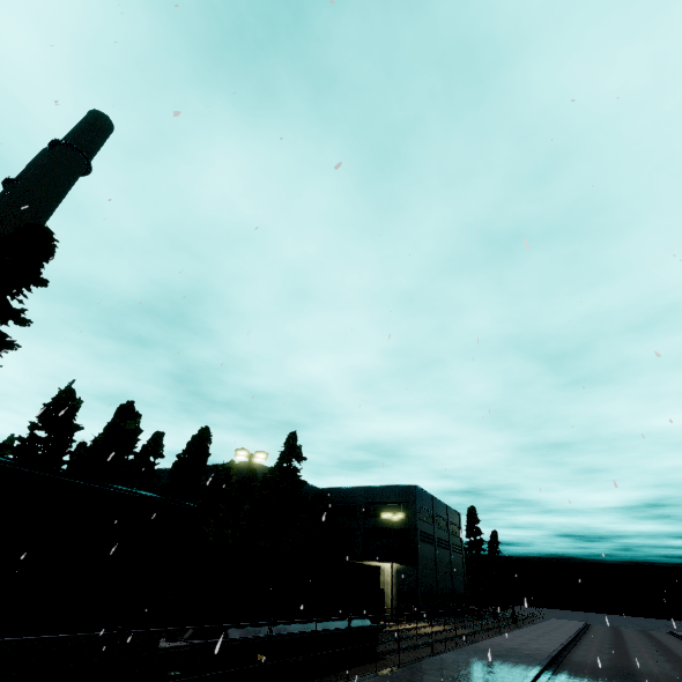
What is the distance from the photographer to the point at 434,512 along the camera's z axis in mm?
56442

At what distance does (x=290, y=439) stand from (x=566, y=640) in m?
31.3

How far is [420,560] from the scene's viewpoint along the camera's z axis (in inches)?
1900

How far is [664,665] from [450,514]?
3884cm

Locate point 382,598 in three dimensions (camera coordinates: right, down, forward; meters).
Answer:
(4.50, 28.30, 39.83)

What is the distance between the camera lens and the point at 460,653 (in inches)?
895

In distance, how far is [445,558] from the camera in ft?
188

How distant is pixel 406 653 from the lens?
21113 millimetres

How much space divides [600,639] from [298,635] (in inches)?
1772

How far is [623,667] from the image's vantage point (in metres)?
24.2

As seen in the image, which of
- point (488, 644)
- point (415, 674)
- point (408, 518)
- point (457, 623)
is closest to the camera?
point (415, 674)

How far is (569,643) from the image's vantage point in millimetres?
33232

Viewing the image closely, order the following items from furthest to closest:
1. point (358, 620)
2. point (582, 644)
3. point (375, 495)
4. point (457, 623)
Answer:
1. point (375, 495)
2. point (457, 623)
3. point (582, 644)
4. point (358, 620)

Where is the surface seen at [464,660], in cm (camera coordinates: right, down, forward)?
(694, 1820, 2062)

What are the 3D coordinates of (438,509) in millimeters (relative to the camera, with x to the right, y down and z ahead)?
(15871, 27990, 59417)

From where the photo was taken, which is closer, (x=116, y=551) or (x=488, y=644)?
(x=116, y=551)

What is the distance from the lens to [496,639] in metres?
30.6

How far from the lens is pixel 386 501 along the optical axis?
174ft

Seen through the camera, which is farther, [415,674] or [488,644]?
[488,644]

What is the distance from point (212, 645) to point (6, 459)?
26.7ft

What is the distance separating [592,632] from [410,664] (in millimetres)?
45442

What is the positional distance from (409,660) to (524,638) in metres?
21.0

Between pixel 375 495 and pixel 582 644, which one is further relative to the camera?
pixel 375 495
